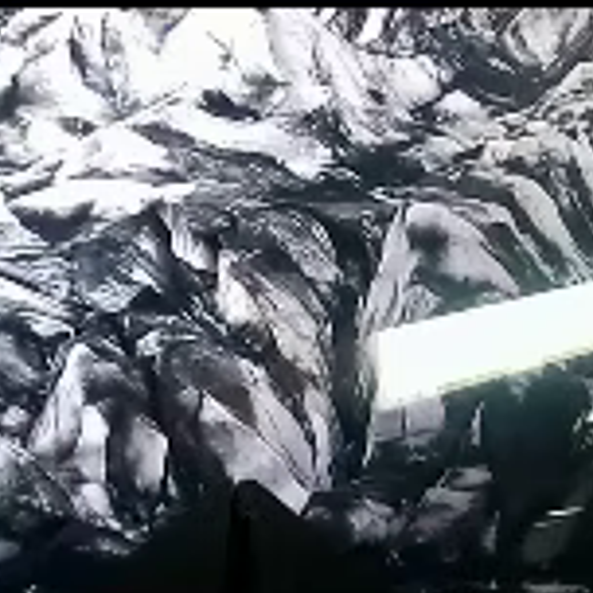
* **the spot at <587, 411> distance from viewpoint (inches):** 22
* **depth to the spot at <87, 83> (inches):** 17
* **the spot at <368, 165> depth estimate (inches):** 19
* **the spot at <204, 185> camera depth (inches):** 18
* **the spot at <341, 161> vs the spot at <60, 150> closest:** spot at <60, 150>
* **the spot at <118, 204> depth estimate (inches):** 17
